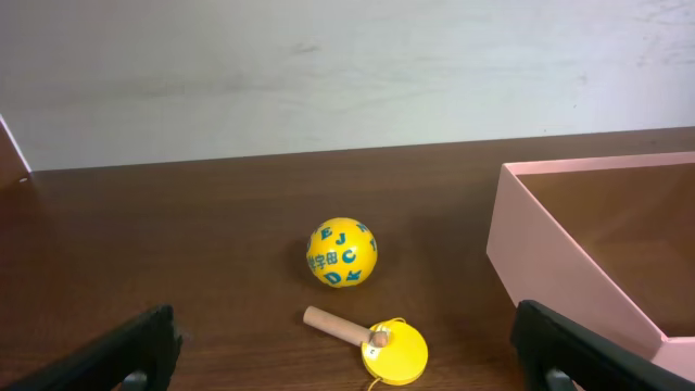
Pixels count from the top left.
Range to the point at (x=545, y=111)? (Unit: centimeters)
I'd estimate 60.4 cm.
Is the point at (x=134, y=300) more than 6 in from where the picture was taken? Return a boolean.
true
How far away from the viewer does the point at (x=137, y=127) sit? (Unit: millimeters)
Roughly 582 mm.
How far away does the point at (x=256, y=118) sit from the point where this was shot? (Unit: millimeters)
It's 587 mm away.
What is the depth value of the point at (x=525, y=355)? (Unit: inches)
That's 3.6 in.
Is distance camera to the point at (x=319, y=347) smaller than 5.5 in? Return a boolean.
false
